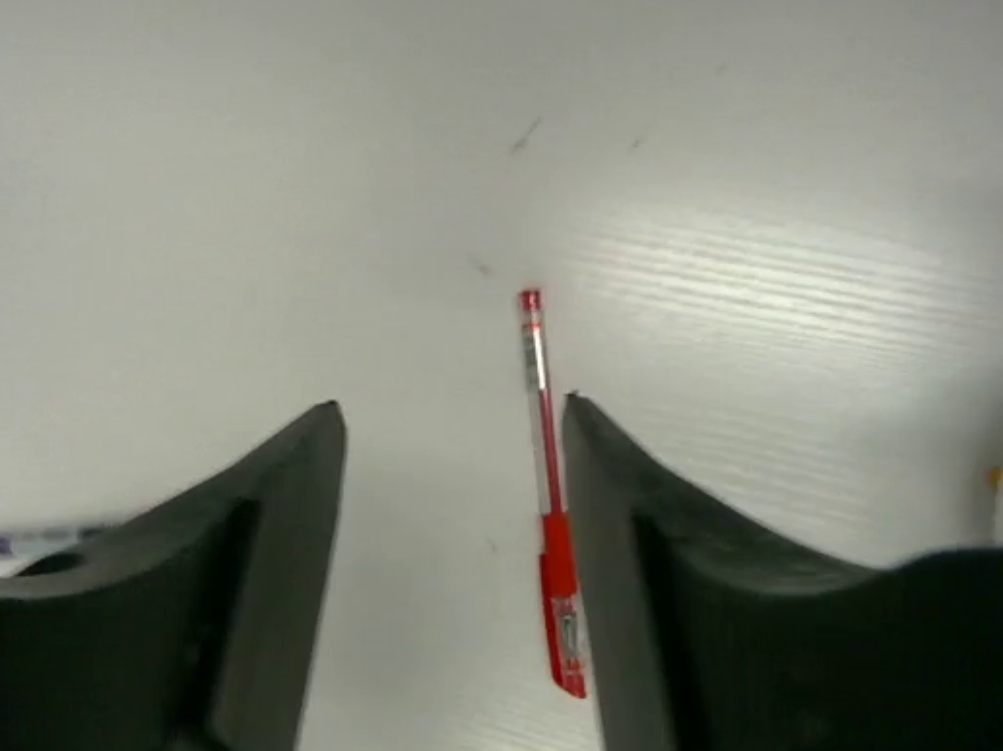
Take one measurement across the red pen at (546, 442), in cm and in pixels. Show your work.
True size ≈ 14.8 cm
Opposite edges: (532, 289), (569, 691)
Size in the image = sqrt((569 - 532)^2 + (691 - 289)^2) = 404 px
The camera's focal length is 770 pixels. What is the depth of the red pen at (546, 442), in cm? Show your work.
Depth = focal length * true size / size in the image = 770 * 14.8 / 404 = 28.2 cm
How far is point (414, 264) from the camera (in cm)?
30.1
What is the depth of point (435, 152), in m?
0.305
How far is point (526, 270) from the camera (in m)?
0.296
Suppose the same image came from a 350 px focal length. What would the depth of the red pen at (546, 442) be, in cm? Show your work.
Depth = focal length * true size / size in the image = 350 * 14.8 / 404 = 12.8 cm
